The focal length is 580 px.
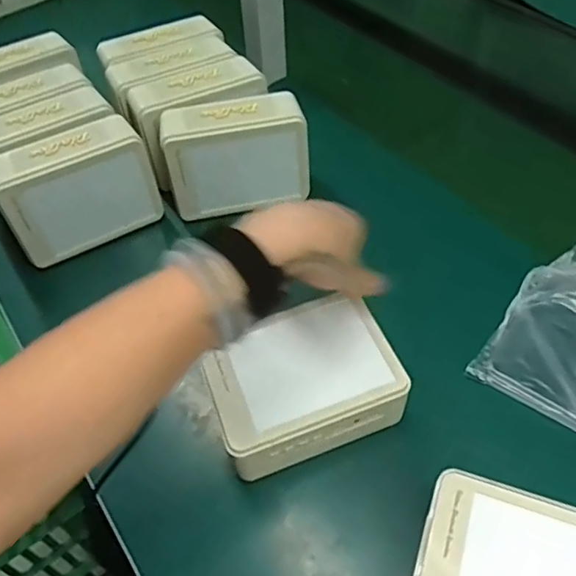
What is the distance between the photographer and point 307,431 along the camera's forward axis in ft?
1.35

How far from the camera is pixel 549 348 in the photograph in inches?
19.13

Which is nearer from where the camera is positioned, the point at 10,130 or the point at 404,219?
the point at 10,130

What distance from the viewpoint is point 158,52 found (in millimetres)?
620

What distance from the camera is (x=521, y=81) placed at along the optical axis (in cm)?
92.7

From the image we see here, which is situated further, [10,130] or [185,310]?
[10,130]

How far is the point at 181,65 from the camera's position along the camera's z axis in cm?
60.6

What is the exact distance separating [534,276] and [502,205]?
36.8 centimetres

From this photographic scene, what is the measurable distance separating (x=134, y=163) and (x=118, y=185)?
1.03 inches

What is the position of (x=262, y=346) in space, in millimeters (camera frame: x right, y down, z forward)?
(-20, 46, 454)

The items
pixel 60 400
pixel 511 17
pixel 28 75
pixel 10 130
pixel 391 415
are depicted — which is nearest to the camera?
pixel 60 400

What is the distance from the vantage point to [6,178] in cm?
51.1

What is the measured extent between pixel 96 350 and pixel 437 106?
0.66 m

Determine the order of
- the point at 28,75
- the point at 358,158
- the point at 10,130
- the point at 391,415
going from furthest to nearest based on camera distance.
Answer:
the point at 358,158 > the point at 28,75 > the point at 10,130 > the point at 391,415

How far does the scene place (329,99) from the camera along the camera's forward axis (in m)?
0.78

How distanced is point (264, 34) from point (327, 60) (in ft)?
0.34

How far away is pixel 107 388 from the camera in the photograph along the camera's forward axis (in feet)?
0.98

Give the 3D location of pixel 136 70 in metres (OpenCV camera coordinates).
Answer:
(-0.156, -0.225, 0.602)

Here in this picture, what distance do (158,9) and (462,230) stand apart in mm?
617

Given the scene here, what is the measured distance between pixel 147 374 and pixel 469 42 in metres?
0.97

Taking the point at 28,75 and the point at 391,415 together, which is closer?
the point at 391,415

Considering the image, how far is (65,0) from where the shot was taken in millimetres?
922

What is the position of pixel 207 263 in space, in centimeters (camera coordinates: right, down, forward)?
(-4.5, -1.4, 32.4)
